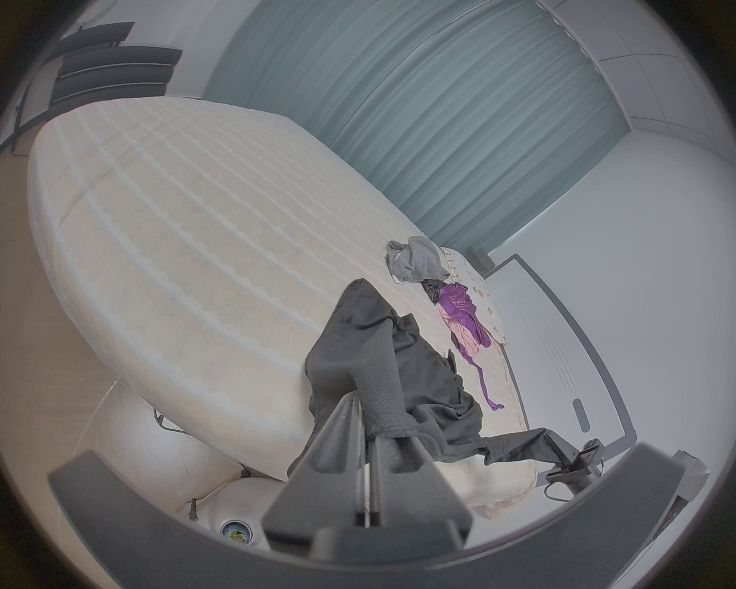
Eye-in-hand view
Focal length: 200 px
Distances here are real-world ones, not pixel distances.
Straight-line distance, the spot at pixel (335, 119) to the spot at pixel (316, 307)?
168.3 centimetres

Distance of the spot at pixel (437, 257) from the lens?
67.5 centimetres

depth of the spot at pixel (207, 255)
23.3 centimetres

